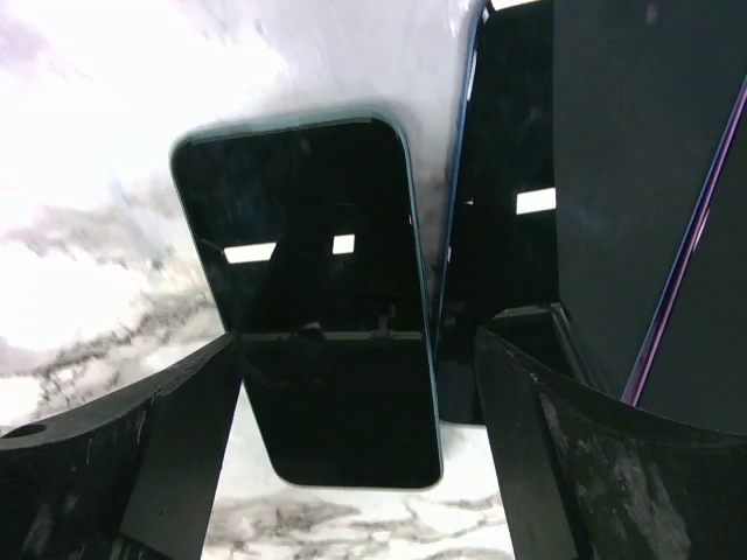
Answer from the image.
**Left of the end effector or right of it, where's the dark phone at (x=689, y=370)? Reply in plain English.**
Should be right.

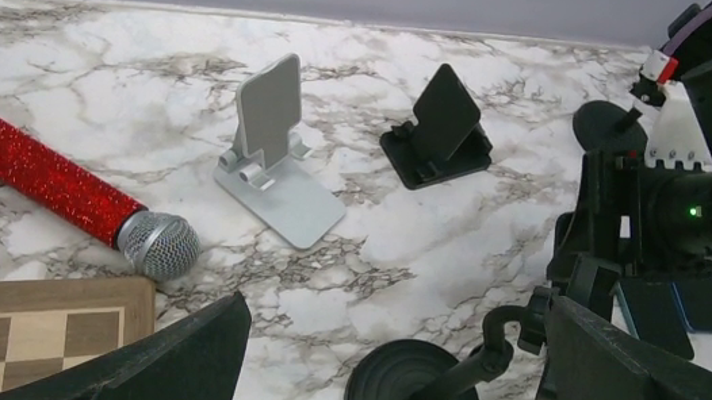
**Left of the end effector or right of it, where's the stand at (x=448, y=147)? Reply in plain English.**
Should be right.

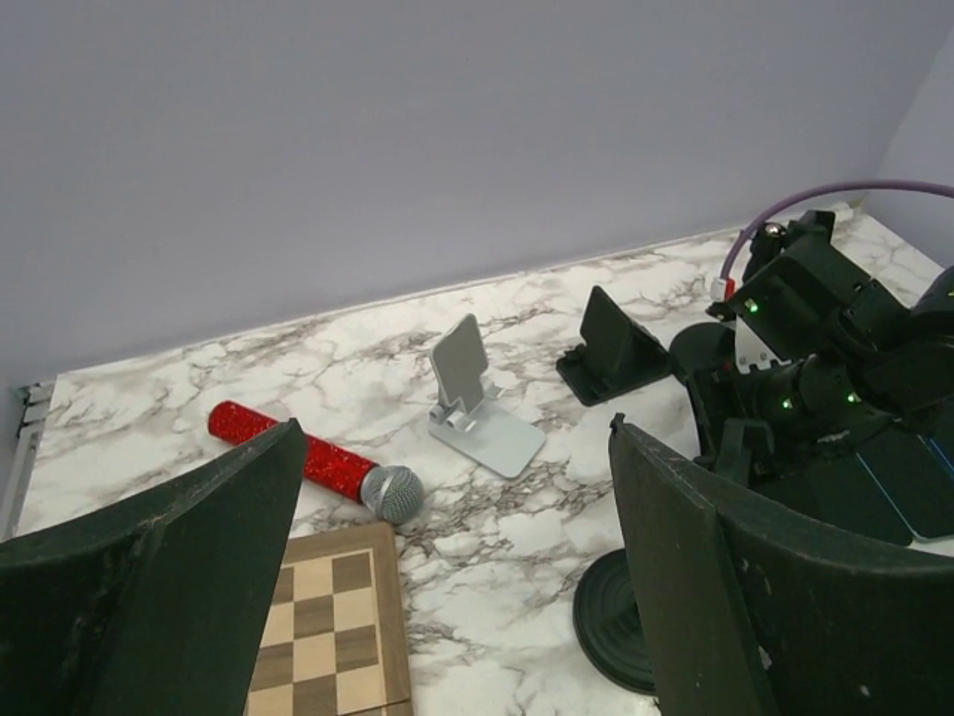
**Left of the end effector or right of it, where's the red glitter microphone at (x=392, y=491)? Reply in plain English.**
Should be left.

